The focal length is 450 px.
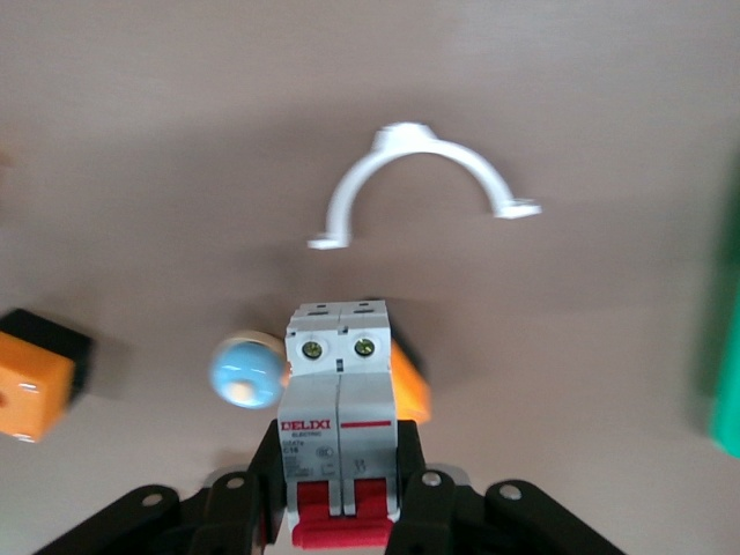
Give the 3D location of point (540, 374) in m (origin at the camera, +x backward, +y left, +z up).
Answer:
(-0.367, -0.138, -0.078)

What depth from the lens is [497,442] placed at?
402mm

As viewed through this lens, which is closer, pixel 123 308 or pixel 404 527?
pixel 404 527

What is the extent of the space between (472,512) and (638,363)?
30.8cm

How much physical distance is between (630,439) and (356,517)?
0.34 m

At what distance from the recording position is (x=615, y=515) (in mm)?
424

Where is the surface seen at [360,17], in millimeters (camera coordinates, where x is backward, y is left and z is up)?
(-273, 8, 161)

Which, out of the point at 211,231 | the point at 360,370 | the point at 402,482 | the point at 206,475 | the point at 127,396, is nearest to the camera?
the point at 402,482

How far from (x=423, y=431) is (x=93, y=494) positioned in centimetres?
38.7

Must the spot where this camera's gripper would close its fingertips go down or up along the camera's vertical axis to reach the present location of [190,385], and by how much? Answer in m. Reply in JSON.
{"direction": "down", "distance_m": 0.039}

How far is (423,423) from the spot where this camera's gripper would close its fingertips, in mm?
255

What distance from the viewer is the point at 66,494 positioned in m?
0.50

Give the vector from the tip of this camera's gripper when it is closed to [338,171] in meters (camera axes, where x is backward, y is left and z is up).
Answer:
(-0.151, 0.013, 0.135)

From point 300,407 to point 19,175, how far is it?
34.7 cm

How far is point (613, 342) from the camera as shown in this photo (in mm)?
348

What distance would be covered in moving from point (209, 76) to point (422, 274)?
20.2 centimetres

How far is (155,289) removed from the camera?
1.226ft

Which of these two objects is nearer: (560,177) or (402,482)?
(402,482)

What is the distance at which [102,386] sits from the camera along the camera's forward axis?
1.403ft

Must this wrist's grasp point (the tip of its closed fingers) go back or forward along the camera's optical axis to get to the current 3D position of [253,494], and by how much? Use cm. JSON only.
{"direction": "back", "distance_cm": 5.3}

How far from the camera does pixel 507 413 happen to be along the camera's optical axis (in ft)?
1.27

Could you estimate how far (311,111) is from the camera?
0.30 m

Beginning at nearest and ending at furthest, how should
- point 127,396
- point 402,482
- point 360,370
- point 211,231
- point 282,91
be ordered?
point 402,482 → point 360,370 → point 282,91 → point 211,231 → point 127,396

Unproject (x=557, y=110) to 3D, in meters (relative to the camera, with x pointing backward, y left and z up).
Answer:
(-0.283, -0.118, 0.108)

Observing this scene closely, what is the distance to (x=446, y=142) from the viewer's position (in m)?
0.30

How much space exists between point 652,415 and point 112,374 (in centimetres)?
48.4

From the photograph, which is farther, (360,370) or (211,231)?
(211,231)
